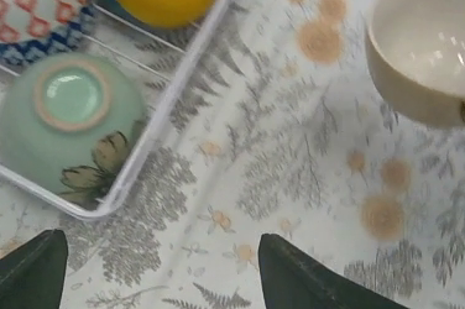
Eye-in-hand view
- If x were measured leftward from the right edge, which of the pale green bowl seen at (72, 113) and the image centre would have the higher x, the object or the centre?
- the object
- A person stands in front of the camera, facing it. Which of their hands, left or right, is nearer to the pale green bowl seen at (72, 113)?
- right
